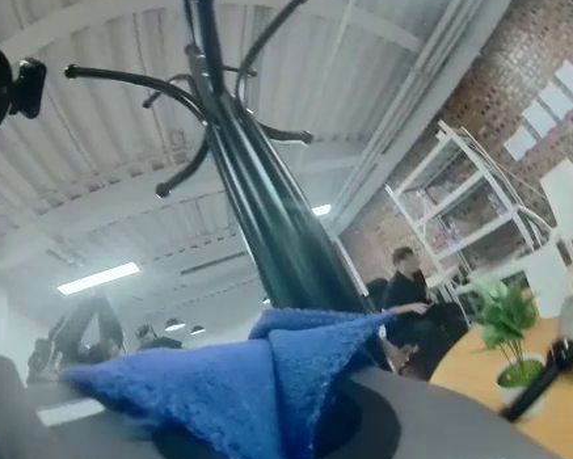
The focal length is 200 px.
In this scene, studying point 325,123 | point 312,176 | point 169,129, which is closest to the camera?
point 169,129

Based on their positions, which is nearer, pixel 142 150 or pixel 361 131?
pixel 142 150

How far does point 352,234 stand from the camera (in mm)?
4048

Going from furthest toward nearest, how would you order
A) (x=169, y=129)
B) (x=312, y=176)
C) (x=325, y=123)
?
(x=312, y=176)
(x=325, y=123)
(x=169, y=129)

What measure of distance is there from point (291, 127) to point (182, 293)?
166.57 inches

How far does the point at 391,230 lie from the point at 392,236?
11.2 cm

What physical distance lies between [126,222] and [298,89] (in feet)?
8.55

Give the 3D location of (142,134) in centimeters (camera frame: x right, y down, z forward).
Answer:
(-129.8, -89.5, 149.8)

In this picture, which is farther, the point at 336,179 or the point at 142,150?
the point at 336,179

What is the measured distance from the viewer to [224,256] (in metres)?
3.96

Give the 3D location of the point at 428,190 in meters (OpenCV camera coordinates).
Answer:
(1.901, -0.556, 2.352)

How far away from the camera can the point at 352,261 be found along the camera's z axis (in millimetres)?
4226

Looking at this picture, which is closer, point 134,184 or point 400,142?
point 134,184

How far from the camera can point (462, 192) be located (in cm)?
146.3

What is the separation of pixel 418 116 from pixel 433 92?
35.9 cm

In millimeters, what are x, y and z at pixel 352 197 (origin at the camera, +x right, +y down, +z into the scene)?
(1268, -636, 3755)

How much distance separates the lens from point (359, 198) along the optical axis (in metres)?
3.57

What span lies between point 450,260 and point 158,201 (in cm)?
360.8

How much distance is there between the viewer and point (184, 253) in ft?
11.25

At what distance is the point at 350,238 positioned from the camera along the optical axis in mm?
4114

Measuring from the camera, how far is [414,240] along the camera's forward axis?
8.904 ft

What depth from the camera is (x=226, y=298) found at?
459.2 centimetres

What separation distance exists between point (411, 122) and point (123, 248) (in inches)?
178.30
